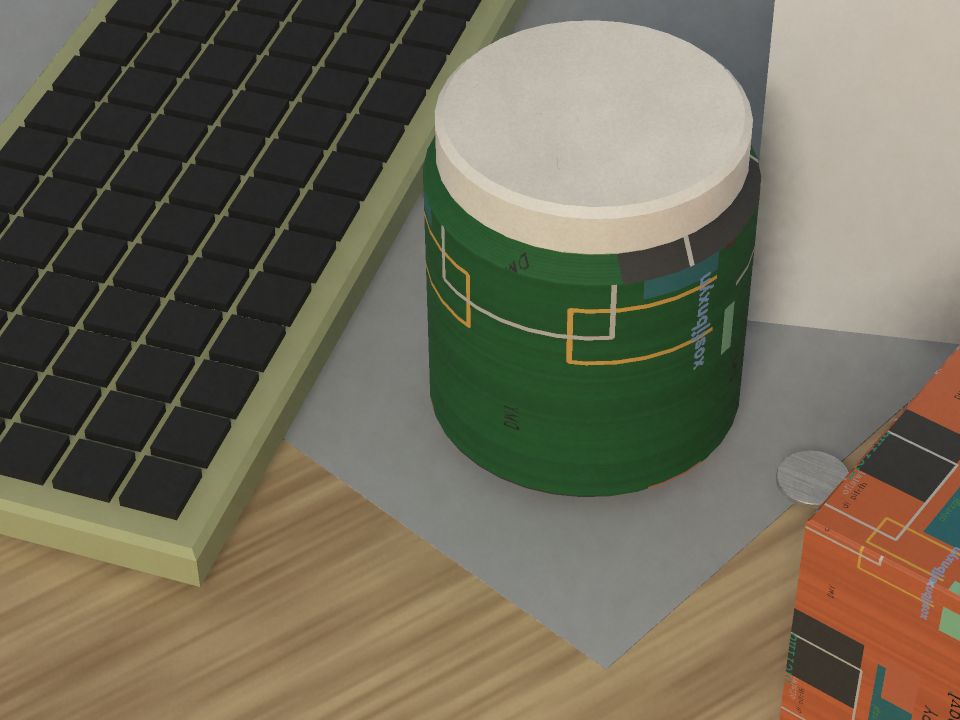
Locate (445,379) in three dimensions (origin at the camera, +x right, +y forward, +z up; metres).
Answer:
(-0.009, 0.603, -0.005)

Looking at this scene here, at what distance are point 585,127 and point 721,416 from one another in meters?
0.093

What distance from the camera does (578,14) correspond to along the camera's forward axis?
2.517ft

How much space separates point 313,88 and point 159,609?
0.197 m

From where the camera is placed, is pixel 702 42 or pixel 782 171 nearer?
pixel 782 171

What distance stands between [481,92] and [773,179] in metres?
0.095

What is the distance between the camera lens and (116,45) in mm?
728

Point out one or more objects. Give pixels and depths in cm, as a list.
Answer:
- jar (589, 256): 55.0 cm

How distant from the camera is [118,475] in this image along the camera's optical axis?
23.37 inches

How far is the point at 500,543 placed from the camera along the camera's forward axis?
0.598 m

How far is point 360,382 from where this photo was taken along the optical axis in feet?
2.106

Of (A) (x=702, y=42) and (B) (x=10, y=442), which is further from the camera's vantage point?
(A) (x=702, y=42)

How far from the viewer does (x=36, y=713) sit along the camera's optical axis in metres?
0.561

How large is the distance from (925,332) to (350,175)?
17.4cm

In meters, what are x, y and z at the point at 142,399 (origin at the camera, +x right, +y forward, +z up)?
(-0.090, 0.614, -0.011)

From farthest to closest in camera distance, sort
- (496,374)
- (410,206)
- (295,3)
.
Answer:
(295,3)
(410,206)
(496,374)

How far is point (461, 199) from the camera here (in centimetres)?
55.8

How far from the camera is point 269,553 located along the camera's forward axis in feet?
1.959
